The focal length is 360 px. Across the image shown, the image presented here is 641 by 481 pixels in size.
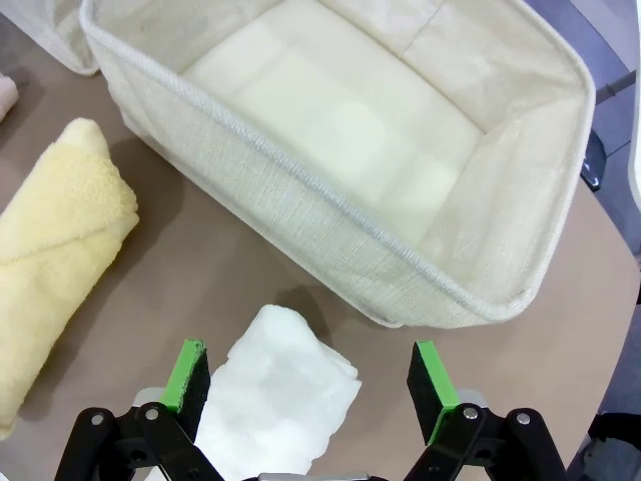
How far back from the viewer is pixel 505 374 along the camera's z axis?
0.922 ft

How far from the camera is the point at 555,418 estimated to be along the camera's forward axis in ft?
0.96

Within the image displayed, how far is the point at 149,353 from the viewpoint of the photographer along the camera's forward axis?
22.8 centimetres

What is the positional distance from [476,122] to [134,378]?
0.35 meters

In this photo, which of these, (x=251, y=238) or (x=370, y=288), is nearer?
(x=370, y=288)

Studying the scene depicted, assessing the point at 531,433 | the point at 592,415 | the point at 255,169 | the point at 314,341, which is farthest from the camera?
the point at 592,415

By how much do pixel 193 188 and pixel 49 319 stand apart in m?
0.13

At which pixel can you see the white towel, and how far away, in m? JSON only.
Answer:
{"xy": [275, 402], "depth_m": 0.175}

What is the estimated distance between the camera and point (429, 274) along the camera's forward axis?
147 millimetres

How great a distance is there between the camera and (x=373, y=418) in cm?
25.4

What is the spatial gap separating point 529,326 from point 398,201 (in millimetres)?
170

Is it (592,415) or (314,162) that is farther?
(592,415)

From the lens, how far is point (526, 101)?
9.84 inches

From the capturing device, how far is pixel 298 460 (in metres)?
0.17

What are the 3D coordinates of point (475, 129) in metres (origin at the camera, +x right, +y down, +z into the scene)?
(0.142, -0.109, 0.303)

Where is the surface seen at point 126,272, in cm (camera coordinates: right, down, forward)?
(-13.6, 1.7, 23.1)

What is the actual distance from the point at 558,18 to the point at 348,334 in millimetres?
2381

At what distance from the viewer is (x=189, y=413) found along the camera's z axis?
0.10 metres
